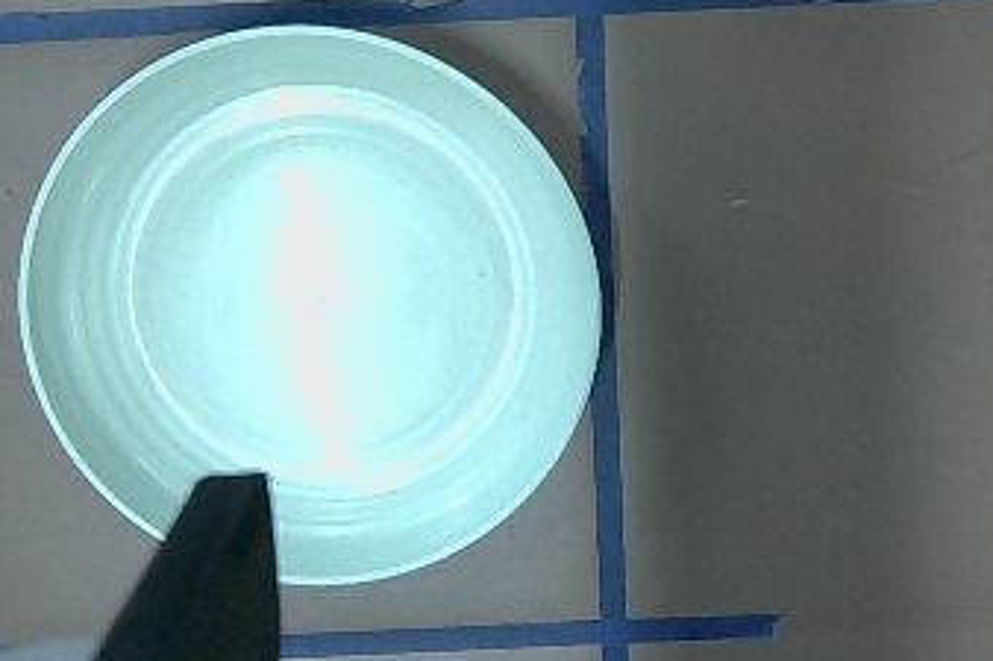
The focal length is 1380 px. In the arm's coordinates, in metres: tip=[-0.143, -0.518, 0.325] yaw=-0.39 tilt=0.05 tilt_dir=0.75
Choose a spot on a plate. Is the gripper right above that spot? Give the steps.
Plate: at (309, 268)
Where the gripper would land: (621, 132)
Error right in the image ≈ -0.111 m
Error up in the image ≈ -0.047 m
Image right, in the arm's axes = (cos(yaw), sin(yaw)) = (cos(-0.39), sin(-0.39)) = (0.925, -0.380)
Image up, in the arm's axes = (-sin(yaw), cos(yaw)) = (0.380, 0.925)
Move = error right × image right + error up × image up = -0.111 × (0.925, -0.380) + (-0.047) × (0.380, 0.925) = (-0.121, -0.001) m
Target = tip + move = (-0.143, -0.518) + (-0.121, -0.001) = (-0.264, -0.519) m
Distance to move = √((-0.121)² + (-0.001)²) = 0.121 m
Lined up (within 0.02 m)? 0.121 ≥ 0.02, so no
